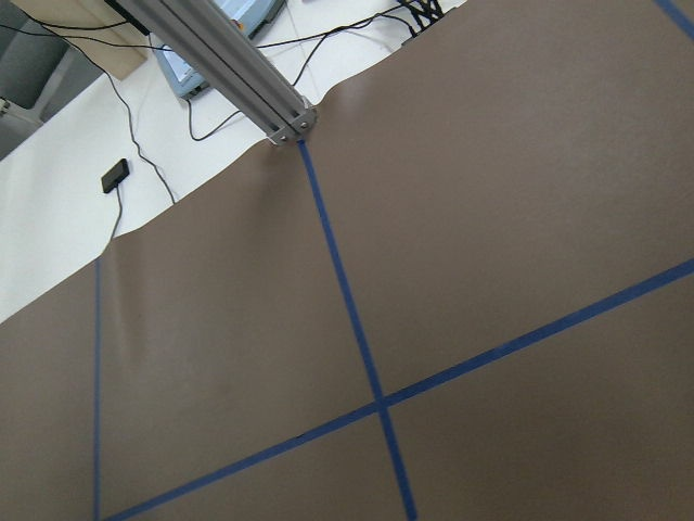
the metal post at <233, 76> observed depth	0.563m.
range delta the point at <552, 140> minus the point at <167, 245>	-0.241m.
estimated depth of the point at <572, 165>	0.465m.
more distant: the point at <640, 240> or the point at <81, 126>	The point at <81, 126>.
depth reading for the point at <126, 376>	0.673m.
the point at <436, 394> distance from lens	0.455m.
